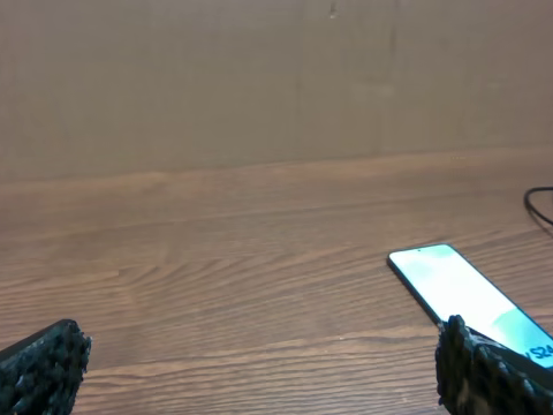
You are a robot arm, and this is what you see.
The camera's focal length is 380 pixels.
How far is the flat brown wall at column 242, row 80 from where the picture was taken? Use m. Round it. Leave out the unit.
0.56
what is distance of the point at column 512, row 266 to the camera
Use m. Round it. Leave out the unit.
0.39
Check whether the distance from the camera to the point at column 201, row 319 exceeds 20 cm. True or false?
true
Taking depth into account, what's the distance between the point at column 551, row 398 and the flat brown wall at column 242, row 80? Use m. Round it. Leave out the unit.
0.56
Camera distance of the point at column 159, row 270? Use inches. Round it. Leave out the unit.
15
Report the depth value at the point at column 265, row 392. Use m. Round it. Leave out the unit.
0.27
